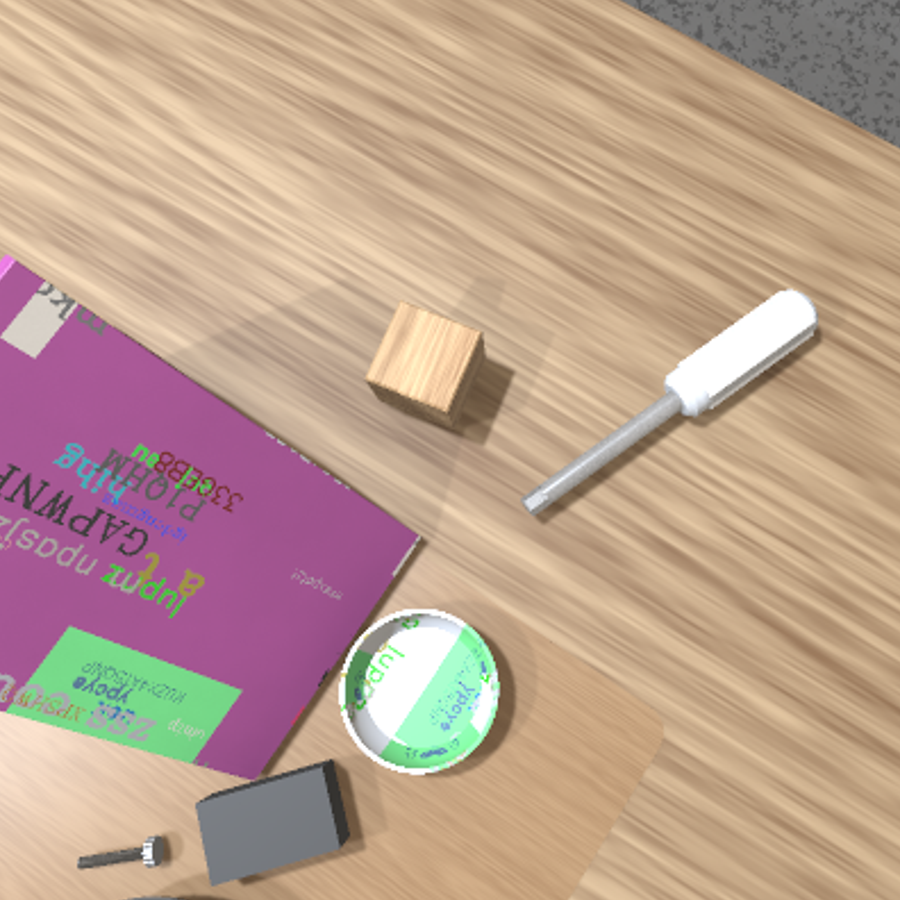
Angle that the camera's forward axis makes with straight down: 12 degrees
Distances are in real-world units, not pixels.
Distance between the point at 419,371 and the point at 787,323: 0.165 m
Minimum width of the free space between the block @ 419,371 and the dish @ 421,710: 0.082 m
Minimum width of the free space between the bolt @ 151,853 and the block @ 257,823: 0.024 m
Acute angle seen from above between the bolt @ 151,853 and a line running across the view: 8 degrees
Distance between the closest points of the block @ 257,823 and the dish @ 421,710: 0.016 m
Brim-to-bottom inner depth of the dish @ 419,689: 0.014 m
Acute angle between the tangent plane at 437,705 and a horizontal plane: 0 degrees
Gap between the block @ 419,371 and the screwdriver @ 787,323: 0.045 m
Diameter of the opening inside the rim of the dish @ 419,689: 0.063 m
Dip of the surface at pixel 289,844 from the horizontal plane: 0 degrees
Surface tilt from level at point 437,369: 0 degrees
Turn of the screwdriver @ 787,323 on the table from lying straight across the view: 35 degrees
